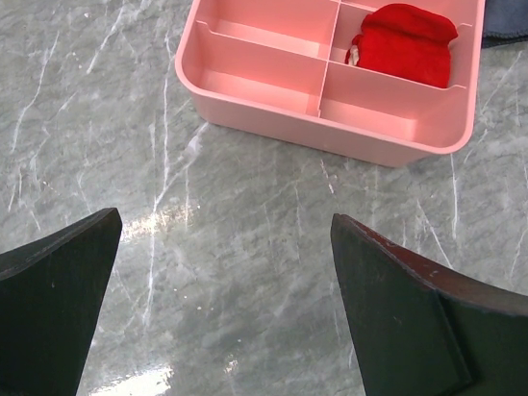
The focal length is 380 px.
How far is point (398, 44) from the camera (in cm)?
32.8
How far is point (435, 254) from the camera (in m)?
0.35
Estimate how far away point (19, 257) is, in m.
0.09
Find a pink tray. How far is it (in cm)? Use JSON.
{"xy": [278, 10], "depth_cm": 35.4}
